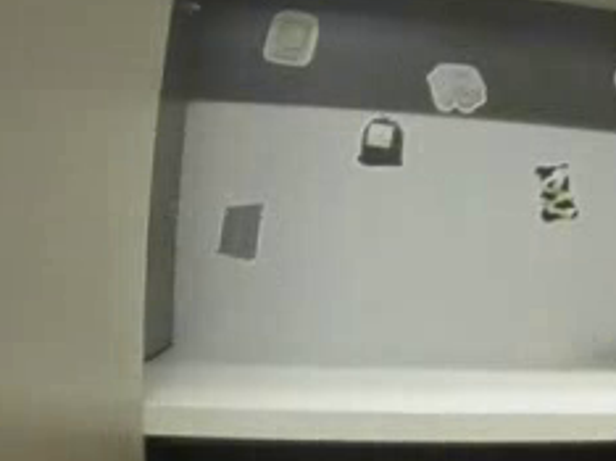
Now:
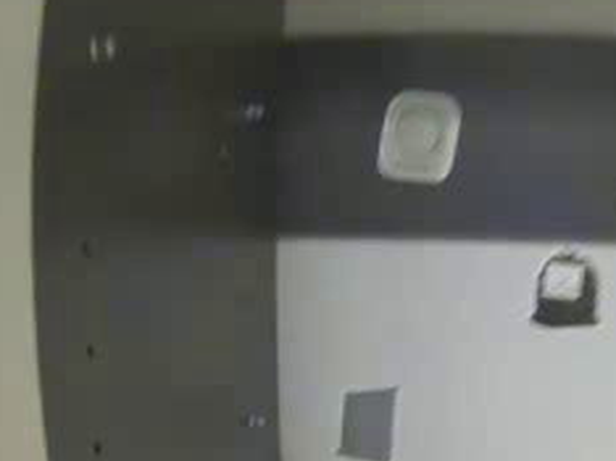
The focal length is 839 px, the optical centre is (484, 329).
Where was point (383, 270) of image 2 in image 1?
[258, 124]
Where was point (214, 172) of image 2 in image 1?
[185, 28]
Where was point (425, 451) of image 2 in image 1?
[281, 251]
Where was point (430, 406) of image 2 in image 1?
[286, 219]
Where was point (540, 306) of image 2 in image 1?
[364, 152]
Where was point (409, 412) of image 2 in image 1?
[271, 222]
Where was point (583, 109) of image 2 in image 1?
[400, 27]
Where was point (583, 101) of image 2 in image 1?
[400, 23]
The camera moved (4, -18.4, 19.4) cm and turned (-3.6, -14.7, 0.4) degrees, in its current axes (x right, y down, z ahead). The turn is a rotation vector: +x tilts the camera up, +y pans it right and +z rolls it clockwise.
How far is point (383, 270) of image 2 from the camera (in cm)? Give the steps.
In image 1: (258, 124)
Lens distortion: too large to triangulate
Depth ≈ 42.6 cm
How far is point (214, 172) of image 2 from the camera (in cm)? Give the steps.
In image 1: (185, 28)
Lens distortion: too large to triangulate
Depth ≈ 31.6 cm
